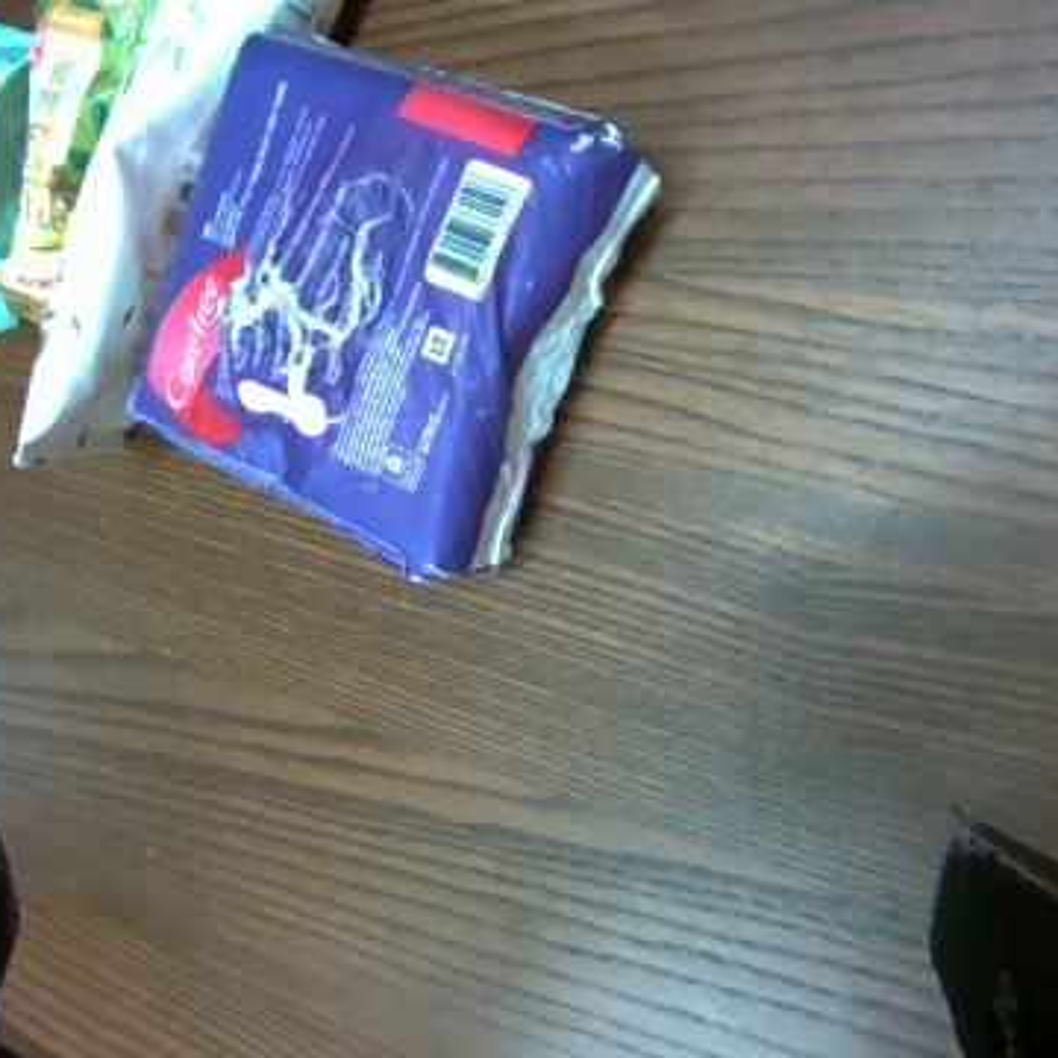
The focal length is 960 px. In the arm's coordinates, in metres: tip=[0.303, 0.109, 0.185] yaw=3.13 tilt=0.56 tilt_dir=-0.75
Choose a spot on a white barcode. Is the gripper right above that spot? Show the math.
White barcode: at (492, 192)
Going straight down, the gripper lands at: (762, 611)
Gap right in the image: about -0.060 m
Gap up in the image: about 0.109 m
Image right, in the arm's axes = (cos(yaw), sin(yaw)) = (cos(3.13), sin(3.13)) = (-1.000, 0.012)
Image up, in the arm's axes = (-sin(yaw), cos(yaw)) = (-0.012, -1.000)
Move = gap right * image right + gap up * image up = -0.060 * (-1.000, 0.012) + 0.109 * (-0.012, -1.000) = (0.059, -0.110) m
New position = tip + move = (0.303, 0.109) + (0.059, -0.110) = (0.362, -0.001) m
Length of the move = sqrt(0.059^2 + (-0.110)^2) = 0.125 m
Lined up (within 0.02 m)? 0.125 >= 0.02, so no
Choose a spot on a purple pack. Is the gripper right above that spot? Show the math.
Purple pack: at (421, 204)
Going straight down, the gripper lands at: (762, 611)
Gap right in the image: about -0.080 m
Gap up in the image: about 0.109 m
Image right, in the arm's axes = (cos(yaw), sin(yaw)) = (cos(3.13), sin(3.13)) = (-1.000, 0.012)
Image up, in the arm's axes = (-sin(yaw), cos(yaw)) = (-0.012, -1.000)
Move = gap right * image right + gap up * image up = -0.080 * (-1.000, 0.012) + 0.109 * (-0.012, -1.000) = (0.079, -0.110) m
New position = tip + move = (0.303, 0.109) + (0.079, -0.110) = (0.382, -0.001) m
Length of the move = sqrt(0.079^2 + (-0.110)^2) = 0.135 m
Lined up (within 0.02 m)? 0.135 >= 0.02, so no
